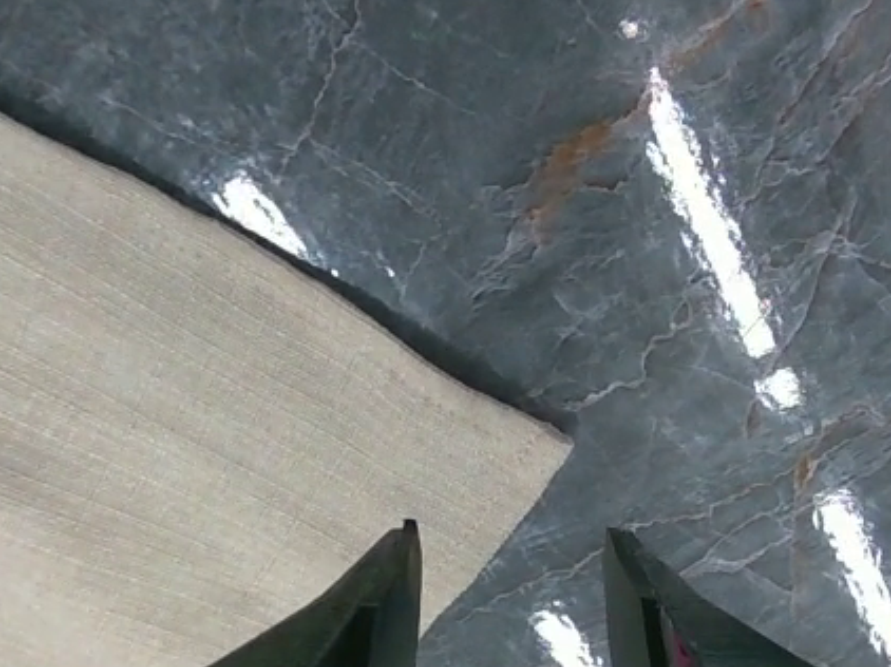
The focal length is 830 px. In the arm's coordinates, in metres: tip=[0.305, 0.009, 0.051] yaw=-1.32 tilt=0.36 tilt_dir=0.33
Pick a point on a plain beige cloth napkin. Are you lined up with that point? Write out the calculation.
Plain beige cloth napkin: pixel (129, 437)
Going straight down, the gripper lands at: (517, 435)
Offset right in the picture ≈ -0.087 m
Offset up in the picture ≈ -0.001 m
Picture right, in the arm's axes = (cos(yaw), sin(yaw)) = (cos(-1.32), sin(-1.32)) = (0.248, -0.969)
Picture up, in the arm's axes = (-sin(yaw), cos(yaw)) = (0.969, 0.248)
Move = offset right · picture right + offset up · picture up = -0.087 · (0.248, -0.969) + (-0.001) · (0.969, 0.248) = (-0.023, 0.084) m
Goal = tip + move = (0.305, 0.009) + (-0.023, 0.084) = (0.282, 0.093) m
Distance to move = √((-0.023)² + 0.084²) = 0.087 m
Lined up (within 0.02 m)? 0.087 ≥ 0.02, so no
